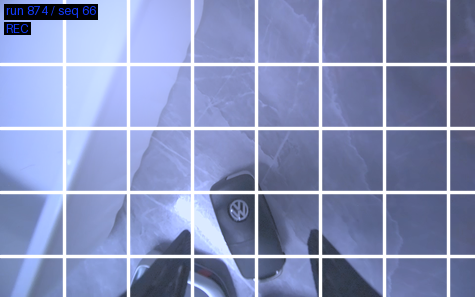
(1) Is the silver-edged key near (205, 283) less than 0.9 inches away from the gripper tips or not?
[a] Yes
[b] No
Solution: b
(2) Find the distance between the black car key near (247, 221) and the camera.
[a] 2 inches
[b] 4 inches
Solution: b
